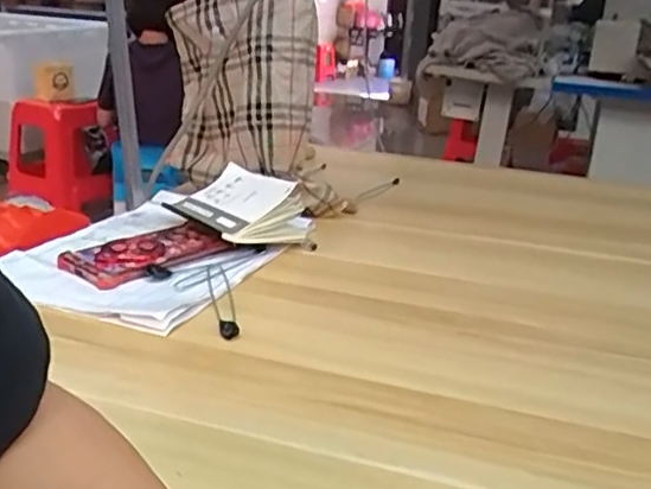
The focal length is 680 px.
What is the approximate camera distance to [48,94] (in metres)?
2.585

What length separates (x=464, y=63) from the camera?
2468mm

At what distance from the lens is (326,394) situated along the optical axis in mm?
458

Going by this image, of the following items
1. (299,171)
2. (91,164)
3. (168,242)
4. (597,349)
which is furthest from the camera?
(91,164)

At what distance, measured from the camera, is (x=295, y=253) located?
2.282 ft

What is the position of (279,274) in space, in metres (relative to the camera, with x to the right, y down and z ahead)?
(-0.044, 0.029, 0.652)

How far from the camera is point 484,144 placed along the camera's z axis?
8.884ft

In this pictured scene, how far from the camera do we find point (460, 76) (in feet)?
8.242

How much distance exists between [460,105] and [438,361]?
7.707ft

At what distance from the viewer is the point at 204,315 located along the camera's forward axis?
542 mm

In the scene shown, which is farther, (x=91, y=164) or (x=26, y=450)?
(x=91, y=164)

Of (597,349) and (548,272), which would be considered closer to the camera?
(597,349)

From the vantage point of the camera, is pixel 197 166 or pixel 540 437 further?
pixel 197 166

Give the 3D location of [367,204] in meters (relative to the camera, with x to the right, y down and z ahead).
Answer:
(0.054, -0.052, 0.886)

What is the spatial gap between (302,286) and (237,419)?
22.4cm

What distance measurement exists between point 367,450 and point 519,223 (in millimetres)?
522

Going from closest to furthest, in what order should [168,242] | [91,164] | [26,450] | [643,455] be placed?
[26,450] → [643,455] → [168,242] → [91,164]

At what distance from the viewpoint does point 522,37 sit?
254.6 centimetres

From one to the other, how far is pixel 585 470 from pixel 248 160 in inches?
19.41

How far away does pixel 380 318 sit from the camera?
570 mm

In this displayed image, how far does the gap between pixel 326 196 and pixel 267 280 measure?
190 mm

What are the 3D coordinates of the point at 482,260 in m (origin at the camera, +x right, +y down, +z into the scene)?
(0.171, 0.017, 0.742)

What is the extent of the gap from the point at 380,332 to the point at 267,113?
30.5 centimetres
